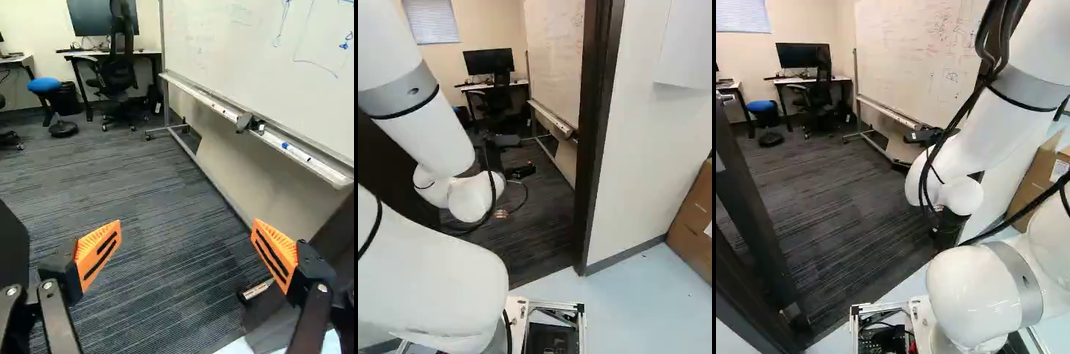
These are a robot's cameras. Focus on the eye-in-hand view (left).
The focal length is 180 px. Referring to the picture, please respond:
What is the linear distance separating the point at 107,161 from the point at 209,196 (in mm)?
1105

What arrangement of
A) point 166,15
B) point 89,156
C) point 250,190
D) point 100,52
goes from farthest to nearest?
point 100,52 > point 89,156 > point 166,15 > point 250,190

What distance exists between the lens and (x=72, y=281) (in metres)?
0.113

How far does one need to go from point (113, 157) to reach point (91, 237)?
1.856 metres

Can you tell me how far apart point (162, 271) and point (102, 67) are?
2082mm

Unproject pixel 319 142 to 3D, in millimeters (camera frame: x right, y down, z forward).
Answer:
(487, -118, 585)

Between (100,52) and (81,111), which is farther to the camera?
(81,111)

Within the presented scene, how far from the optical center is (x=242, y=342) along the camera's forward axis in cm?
71.3

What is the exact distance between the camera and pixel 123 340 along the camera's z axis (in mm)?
732

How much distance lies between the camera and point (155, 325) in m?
0.776

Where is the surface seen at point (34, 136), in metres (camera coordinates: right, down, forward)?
(-1.793, -0.504, 2.251)

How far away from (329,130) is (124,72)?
222.7 cm

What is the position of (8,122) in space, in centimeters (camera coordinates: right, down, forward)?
(-245.2, -78.8, 259.9)

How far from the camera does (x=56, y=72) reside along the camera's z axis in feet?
8.659

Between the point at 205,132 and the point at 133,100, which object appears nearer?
the point at 205,132

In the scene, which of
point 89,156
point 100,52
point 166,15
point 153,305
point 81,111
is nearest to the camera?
point 153,305

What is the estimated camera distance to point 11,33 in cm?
222.6

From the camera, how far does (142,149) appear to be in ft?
6.594

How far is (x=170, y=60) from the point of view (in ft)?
5.318

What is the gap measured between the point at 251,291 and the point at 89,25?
3264 mm

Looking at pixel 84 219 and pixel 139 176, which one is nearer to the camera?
pixel 84 219

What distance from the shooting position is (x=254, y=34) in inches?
29.71

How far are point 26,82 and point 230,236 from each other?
341.4 centimetres
